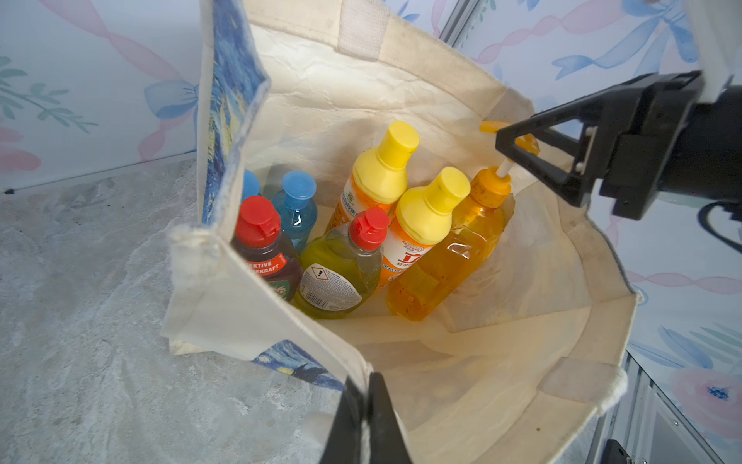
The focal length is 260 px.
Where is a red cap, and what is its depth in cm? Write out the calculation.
Position in the image: (369, 224)
Edge pixels: (357, 245), (383, 210)
Span in the image = √((383 − 357)² + (245 − 210)²) = 44 px
Real span ≈ 3.5 cm
Depth = focal length × real span ÷ span in the image = 260 × 3.5 ÷ 44 = 20.7 cm
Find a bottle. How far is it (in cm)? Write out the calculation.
Position in the image: (377, 181)
Edge pixels: (351, 171), (402, 193)
Span in the image = √((402 − 351)² + (193 − 171)²) = 56 px
Real span ≈ 5.0 cm
Depth = focal length × real span ÷ span in the image = 260 × 5.0 ÷ 56 = 23.2 cm
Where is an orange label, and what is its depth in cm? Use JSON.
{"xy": [403, 250], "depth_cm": 25.2}
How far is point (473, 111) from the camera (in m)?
0.24
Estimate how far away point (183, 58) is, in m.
0.32
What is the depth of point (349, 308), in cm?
31.3
